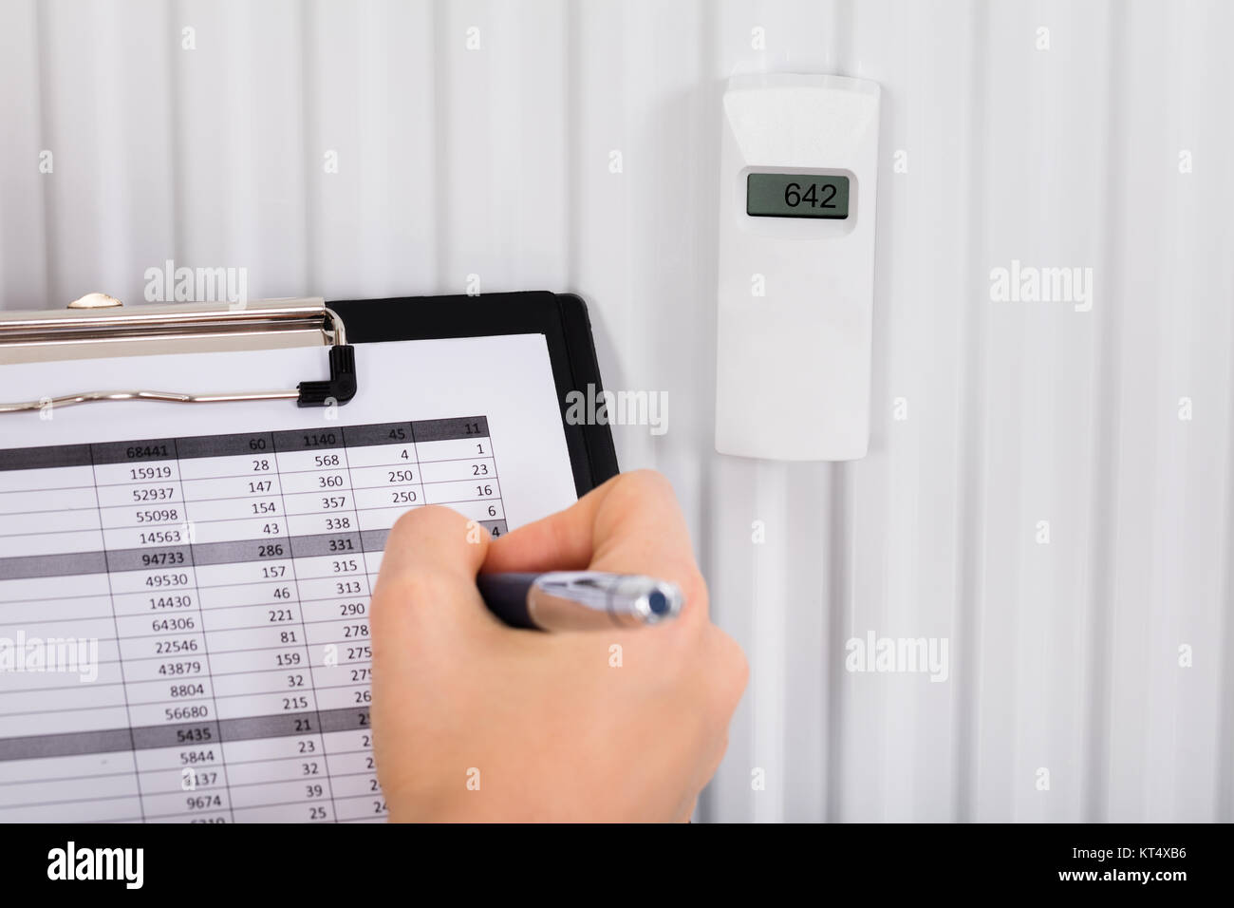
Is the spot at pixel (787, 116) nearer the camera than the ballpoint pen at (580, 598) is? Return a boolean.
False
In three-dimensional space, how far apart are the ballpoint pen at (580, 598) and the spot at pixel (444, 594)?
Roughly 4.4 centimetres
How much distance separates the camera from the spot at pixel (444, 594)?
Roughly 29.9 centimetres
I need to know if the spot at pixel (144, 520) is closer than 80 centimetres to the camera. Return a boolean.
True
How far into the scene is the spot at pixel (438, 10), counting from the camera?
Roughly 40.6 centimetres
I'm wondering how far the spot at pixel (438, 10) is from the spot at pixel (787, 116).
Roughly 12.7 centimetres
